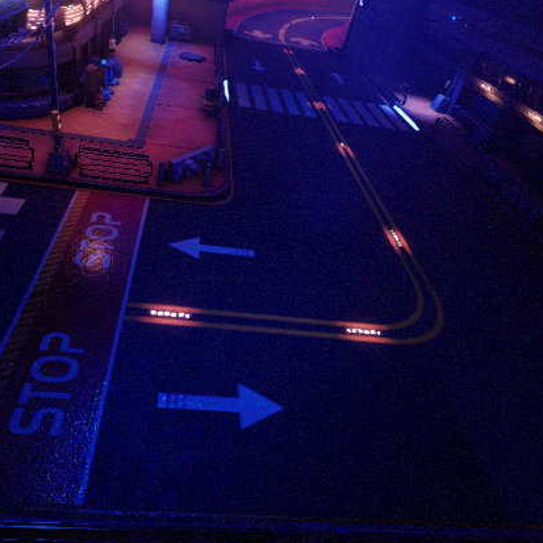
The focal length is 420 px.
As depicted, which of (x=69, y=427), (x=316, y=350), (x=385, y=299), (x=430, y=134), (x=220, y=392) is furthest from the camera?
(x=430, y=134)

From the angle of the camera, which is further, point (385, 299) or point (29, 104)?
point (29, 104)

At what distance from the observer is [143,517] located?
7.90 meters

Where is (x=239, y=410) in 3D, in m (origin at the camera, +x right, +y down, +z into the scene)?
(-0.79, 3.14, 10.11)

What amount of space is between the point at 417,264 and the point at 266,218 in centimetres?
578

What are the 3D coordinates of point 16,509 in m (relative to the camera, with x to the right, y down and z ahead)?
(-4.57, 4.19, 7.57)

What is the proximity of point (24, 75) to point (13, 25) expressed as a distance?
31.1 feet

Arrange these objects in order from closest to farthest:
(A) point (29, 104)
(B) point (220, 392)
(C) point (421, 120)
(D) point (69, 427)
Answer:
(D) point (69, 427) → (B) point (220, 392) → (A) point (29, 104) → (C) point (421, 120)

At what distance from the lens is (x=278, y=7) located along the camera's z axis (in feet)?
187

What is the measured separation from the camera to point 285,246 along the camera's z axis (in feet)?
49.8

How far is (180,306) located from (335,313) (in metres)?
4.69

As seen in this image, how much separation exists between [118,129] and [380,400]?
15.8 meters

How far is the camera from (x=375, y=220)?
17.9 metres

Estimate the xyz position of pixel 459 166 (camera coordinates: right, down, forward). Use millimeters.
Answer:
(10228, -5956, 23986)

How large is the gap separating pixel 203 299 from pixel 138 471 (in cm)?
493

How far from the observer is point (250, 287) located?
1319cm

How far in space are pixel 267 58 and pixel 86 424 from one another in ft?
111

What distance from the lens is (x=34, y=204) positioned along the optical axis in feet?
44.6

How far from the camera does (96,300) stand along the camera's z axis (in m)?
11.3

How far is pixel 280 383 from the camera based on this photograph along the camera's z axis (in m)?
10.9

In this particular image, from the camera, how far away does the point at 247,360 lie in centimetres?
1118

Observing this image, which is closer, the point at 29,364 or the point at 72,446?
the point at 72,446

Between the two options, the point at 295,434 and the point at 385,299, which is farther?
the point at 385,299
